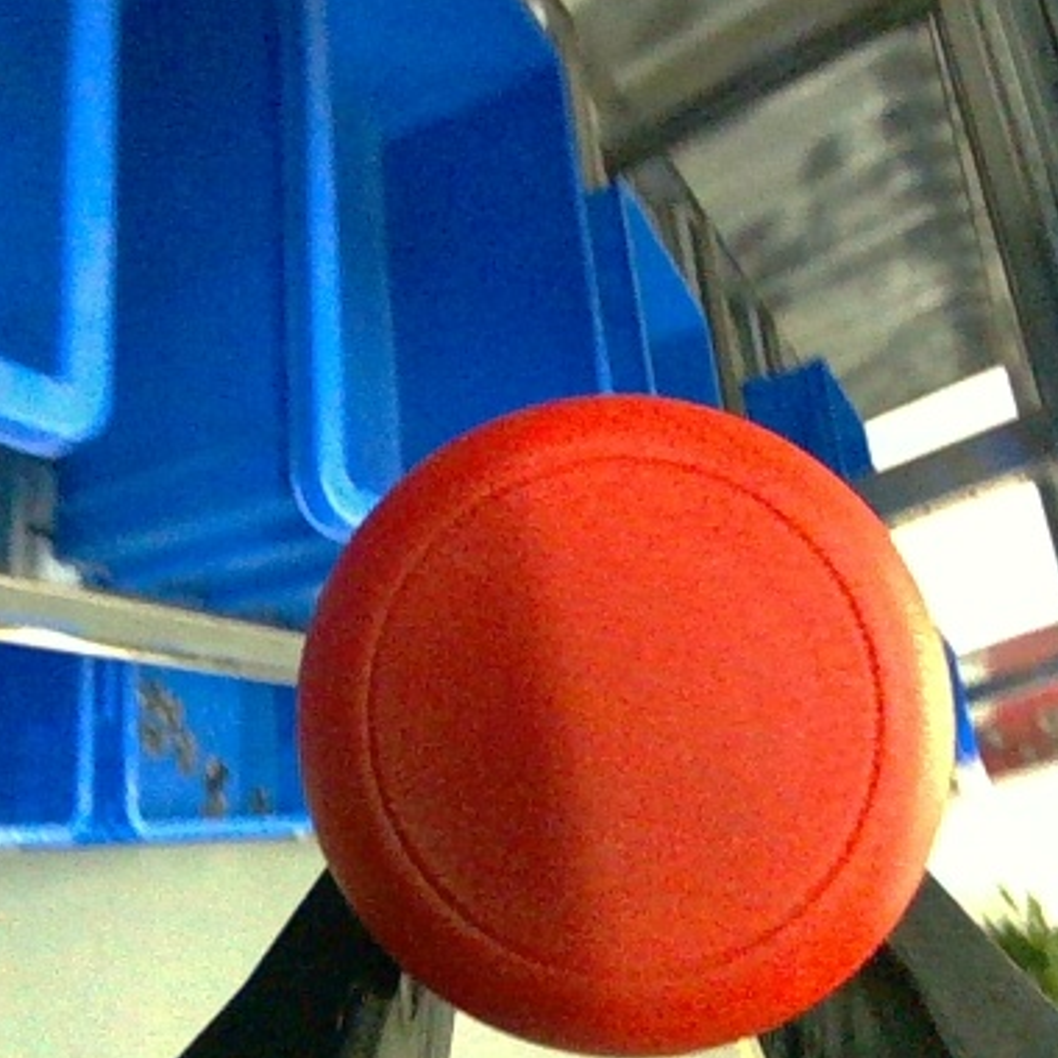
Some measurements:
The span of the red button at (622,719) from edge to edge is 1.5 inches.
The estimated depth of the red button at (622,719) from the camera is 2.5 inches.
